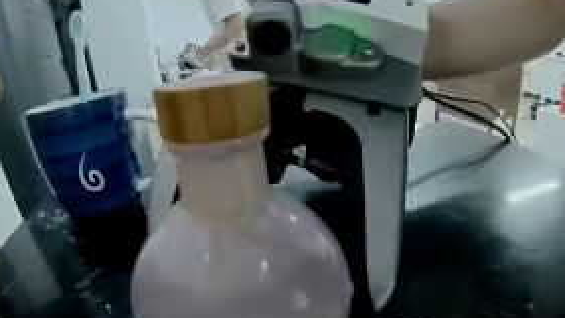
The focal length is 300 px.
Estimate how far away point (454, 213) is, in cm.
17.9
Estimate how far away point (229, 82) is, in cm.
6.4
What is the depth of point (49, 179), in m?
0.19
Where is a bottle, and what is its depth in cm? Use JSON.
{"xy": [244, 288], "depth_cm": 6.6}
